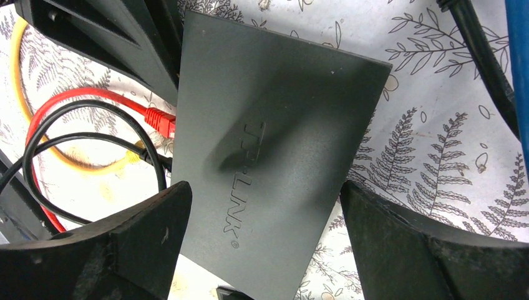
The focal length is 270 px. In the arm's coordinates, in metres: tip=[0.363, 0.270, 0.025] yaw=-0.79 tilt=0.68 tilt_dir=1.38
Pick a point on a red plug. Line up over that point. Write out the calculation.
Red plug: at (161, 120)
Going straight down, the gripper lands at: (265, 186)
Gap right in the image ≈ -0.074 m
Gap up in the image ≈ 0.031 m
Image right, in the arm's axes = (cos(yaw), sin(yaw)) = (cos(-0.79), sin(-0.79)) = (0.704, -0.710)
Image up, in the arm's axes = (-sin(yaw), cos(yaw)) = (0.710, 0.704)
Move = gap right × image right + gap up × image up = -0.074 × (0.704, -0.710) + 0.031 × (0.710, 0.704) = (-0.030, 0.074) m
New position = tip + move = (0.363, 0.270) + (-0.030, 0.074) = (0.333, 0.344) m
Length of the move = √((-0.030)² + 0.074²) = 0.080 m
Lined up already (within 0.02 m)? 0.080 ≥ 0.02, so no
